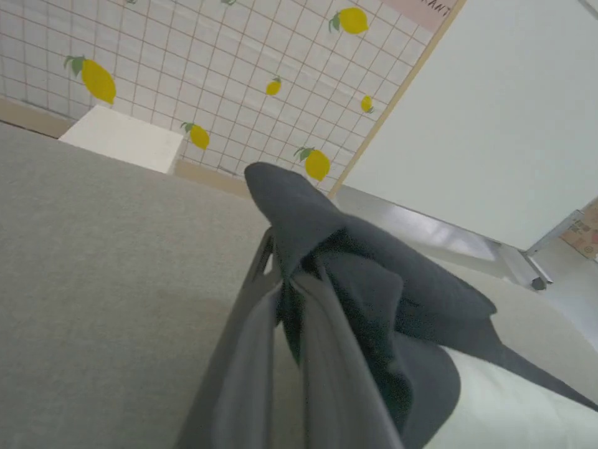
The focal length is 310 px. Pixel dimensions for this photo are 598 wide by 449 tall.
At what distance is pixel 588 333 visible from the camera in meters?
1.501

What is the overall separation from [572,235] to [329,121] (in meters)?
2.593

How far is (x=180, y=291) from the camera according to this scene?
0.220m

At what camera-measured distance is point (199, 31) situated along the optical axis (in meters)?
0.602

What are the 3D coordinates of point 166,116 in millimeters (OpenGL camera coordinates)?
(-321, 262, -713)

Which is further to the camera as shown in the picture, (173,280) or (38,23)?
(38,23)

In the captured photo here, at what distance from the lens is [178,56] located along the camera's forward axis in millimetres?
628

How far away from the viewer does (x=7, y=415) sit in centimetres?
13.0

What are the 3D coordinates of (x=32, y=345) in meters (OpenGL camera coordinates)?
(-0.145, -0.066, -0.154)

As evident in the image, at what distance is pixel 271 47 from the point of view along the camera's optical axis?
639mm

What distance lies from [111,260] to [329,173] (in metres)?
0.711

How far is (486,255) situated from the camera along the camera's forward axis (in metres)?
1.447

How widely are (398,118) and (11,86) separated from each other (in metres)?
1.029

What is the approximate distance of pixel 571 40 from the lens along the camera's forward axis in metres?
0.872

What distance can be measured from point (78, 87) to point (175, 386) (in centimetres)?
75.9

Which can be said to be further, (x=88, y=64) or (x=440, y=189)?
(x=440, y=189)

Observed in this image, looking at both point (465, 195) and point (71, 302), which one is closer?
point (71, 302)
